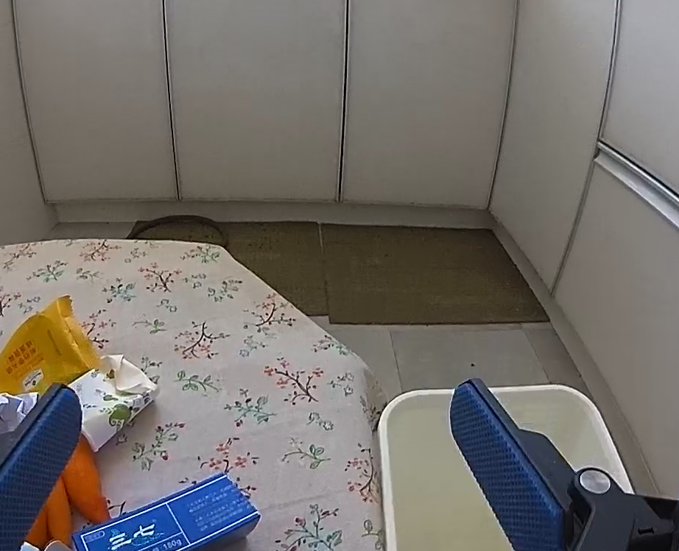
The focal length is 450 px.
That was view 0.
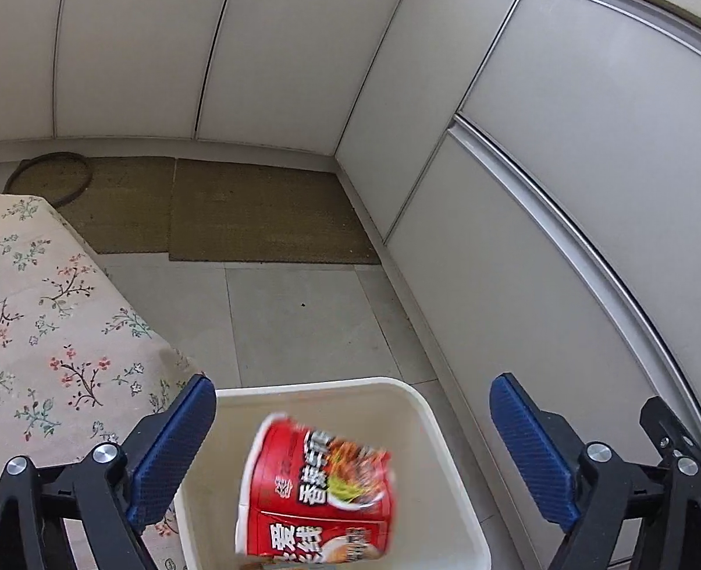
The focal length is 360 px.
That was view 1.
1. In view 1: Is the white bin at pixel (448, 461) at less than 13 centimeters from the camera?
no
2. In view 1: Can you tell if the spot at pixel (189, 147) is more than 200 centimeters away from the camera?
no
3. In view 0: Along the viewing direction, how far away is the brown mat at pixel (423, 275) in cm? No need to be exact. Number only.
103
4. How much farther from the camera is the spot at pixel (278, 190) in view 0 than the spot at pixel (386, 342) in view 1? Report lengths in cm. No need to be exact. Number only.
39
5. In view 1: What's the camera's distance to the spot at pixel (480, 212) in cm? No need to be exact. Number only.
53
